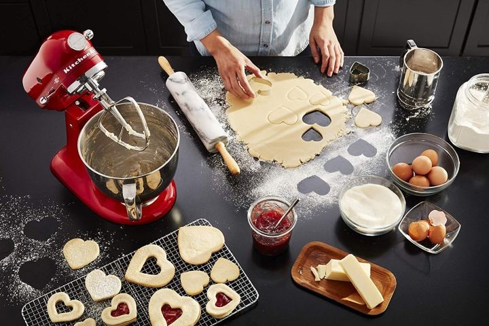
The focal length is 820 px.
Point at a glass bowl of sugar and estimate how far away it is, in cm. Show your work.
Position in the image: (371, 205)
Endpoints: (339, 198), (403, 212)
Apparent size = √((403 − 339)² + (212 − 198)²) = 66 px
True size ≈ 14.3 cm
Depth = focal length × true size ÷ apparent size = 820 × 14.3 ÷ 66 = 177.7 cm
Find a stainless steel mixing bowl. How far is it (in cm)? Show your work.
Position in the image: (127, 163)
Endpoints: (128, 217), (138, 103)
Apparent size = √((138 − 128)² + (217 − 103)²) = 114 px
True size ≈ 25.0 cm
Depth = focal length × true size ÷ apparent size = 820 × 25.0 ÷ 114 = 179.8 cm
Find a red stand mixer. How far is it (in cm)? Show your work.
Position in the image: (104, 137)
Endpoints: (45, 41), (157, 219)
Apparent size = √((157 − 45)² + (219 − 41)²) = 210 px
True size ≈ 45.4 cm
Depth = focal length × true size ÷ apparent size = 820 × 45.4 ÷ 210 = 177.3 cm
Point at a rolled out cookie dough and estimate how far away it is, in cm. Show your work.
Position in the image: (284, 119)
Endpoints: (229, 121), (347, 116)
Apparent size = √((347 − 229)² + (121 − 116)²) = 118 px
True size ≈ 29.0 cm
Depth = focal length × true size ÷ apparent size = 820 × 29.0 ÷ 118 = 201.5 cm
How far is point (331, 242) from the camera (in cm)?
174.6
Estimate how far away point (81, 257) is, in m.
1.720
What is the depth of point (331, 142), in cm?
194.3
